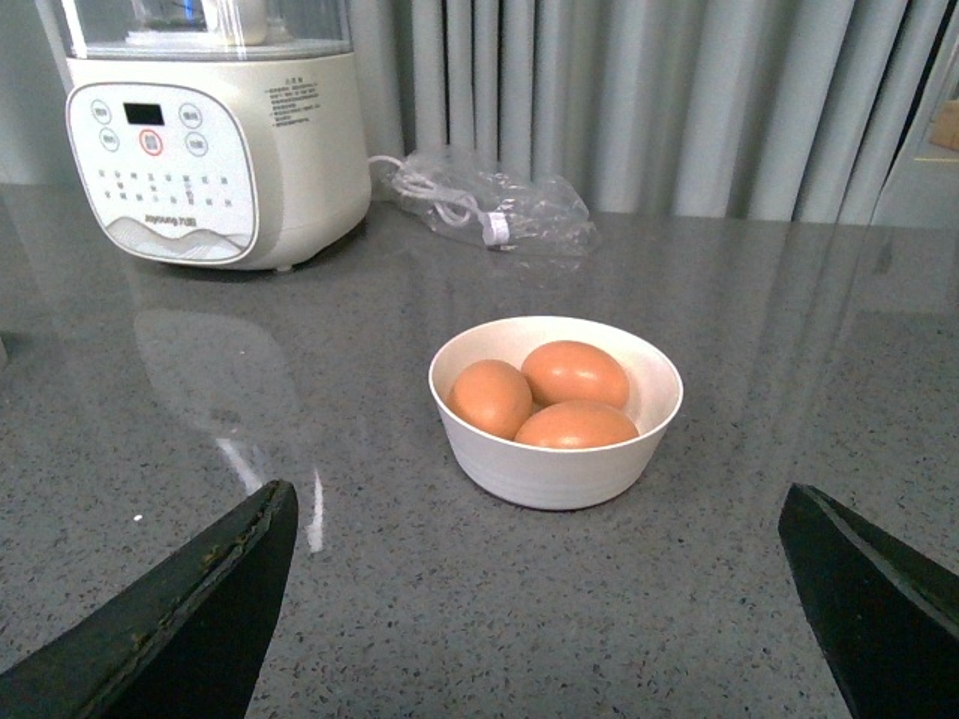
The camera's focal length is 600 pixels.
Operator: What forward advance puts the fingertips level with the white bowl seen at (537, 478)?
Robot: 11.7 centimeters
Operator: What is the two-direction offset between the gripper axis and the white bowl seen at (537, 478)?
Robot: Right: 1.5 centimeters, then down: 9.6 centimeters
